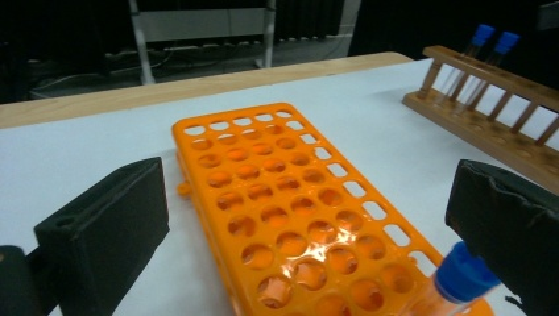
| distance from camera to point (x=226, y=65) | 77.3 inches |
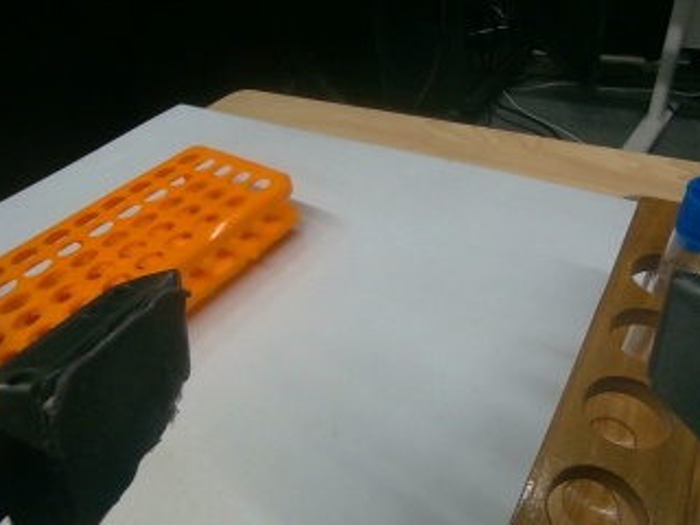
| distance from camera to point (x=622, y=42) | 71.4 inches |
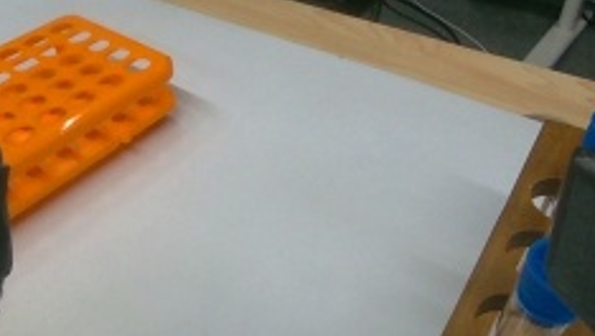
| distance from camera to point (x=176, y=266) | 11.4 inches |
